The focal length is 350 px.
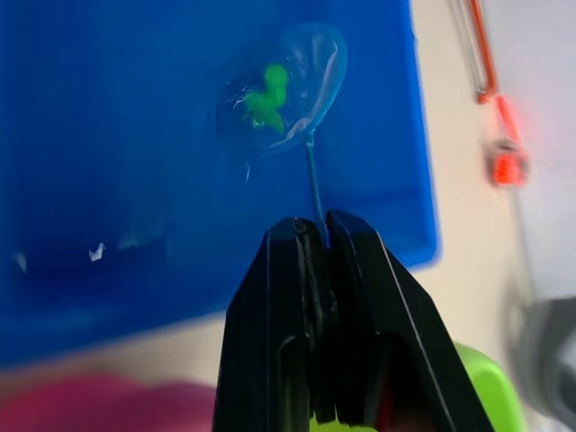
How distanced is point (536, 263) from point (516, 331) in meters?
0.16

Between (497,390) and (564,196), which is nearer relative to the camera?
(497,390)

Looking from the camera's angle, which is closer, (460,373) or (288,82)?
(460,373)

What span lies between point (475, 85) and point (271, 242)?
550mm

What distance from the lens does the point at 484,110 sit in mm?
527

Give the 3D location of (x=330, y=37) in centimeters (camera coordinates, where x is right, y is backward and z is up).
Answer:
(2.0, -16.0, 8.0)

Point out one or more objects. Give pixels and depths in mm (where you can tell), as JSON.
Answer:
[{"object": "net handle", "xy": [311, 175]}, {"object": "green fish", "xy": [267, 99], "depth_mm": 178}]

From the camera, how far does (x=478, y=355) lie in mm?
231

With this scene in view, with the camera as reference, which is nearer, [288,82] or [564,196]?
[288,82]

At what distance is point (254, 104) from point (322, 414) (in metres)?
0.15

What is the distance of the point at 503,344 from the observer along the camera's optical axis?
48.1 centimetres

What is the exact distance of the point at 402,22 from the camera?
0.704ft

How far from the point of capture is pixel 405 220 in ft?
0.69

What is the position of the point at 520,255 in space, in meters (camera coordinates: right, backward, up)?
(0.388, -0.580, -0.071)

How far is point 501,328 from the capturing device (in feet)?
1.58

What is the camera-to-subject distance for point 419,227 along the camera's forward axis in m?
0.21

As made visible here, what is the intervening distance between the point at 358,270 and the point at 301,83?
0.12 metres

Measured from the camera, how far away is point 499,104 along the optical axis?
0.56 metres
